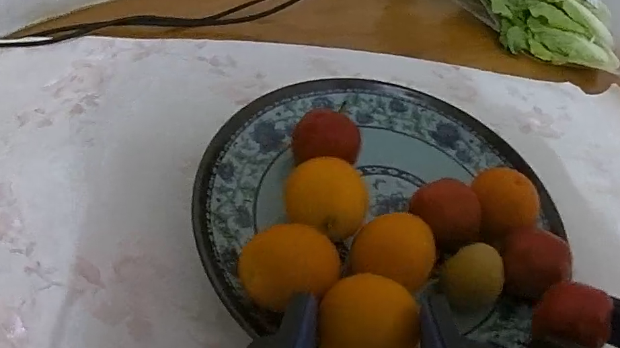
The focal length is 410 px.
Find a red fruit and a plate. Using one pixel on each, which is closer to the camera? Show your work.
Red fruit: at (323, 133), depth ≈ 17.4 cm
Plate: at (416, 139), depth ≈ 22.8 cm
Comparison: 17.4 < 22.8
Closer: red fruit
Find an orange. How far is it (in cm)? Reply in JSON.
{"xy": [368, 318], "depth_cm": 11.5}
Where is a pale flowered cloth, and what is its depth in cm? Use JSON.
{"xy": [31, 279], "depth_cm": 12.5}
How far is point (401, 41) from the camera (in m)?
0.329
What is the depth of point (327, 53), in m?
0.286
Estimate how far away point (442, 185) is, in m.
0.172
